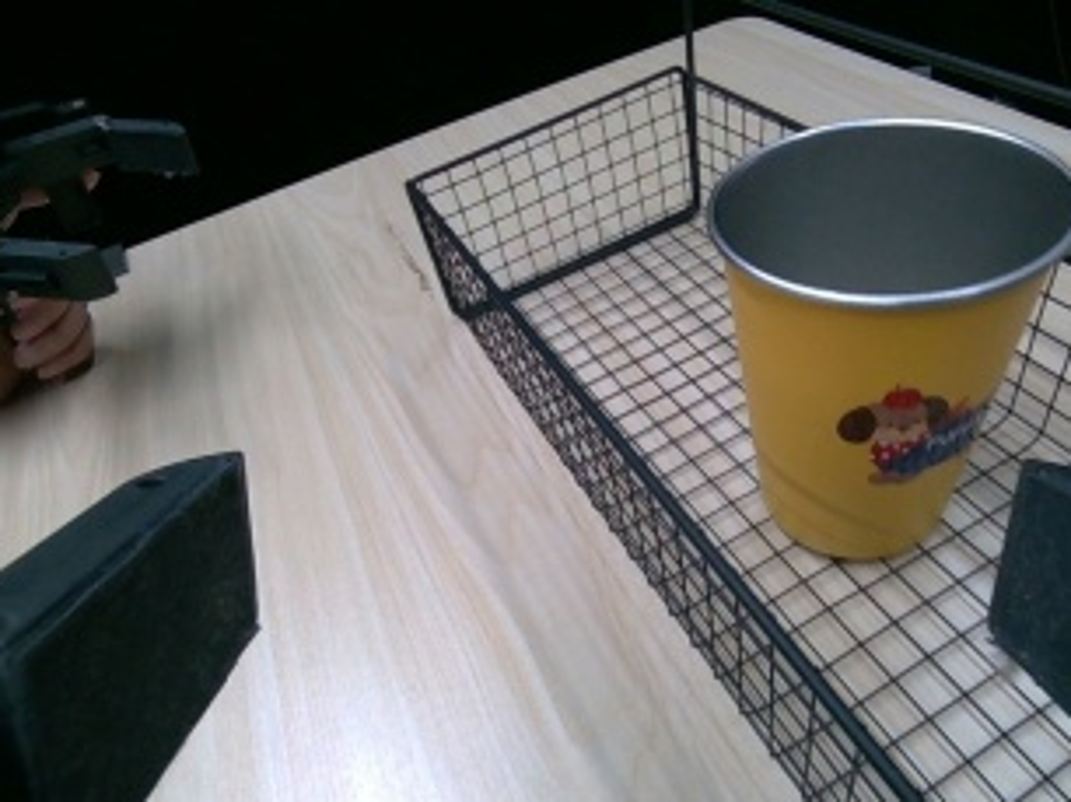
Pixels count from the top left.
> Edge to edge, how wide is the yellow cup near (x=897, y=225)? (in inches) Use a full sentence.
The true width of the yellow cup near (x=897, y=225) is 3.0in.
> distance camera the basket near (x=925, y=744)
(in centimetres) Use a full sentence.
The range from the camera to the basket near (x=925, y=744) is 20.3cm.
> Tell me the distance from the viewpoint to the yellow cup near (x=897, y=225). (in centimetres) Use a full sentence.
Measured from the camera, the yellow cup near (x=897, y=225) is 22.6cm away.
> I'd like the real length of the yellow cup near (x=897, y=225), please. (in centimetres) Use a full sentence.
Taking its longest dimension, the yellow cup near (x=897, y=225) measures about 11.6cm.
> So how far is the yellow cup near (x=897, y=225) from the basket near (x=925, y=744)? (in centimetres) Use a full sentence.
A straight line from the yellow cup near (x=897, y=225) to the basket near (x=925, y=744) would be 14.7cm long.
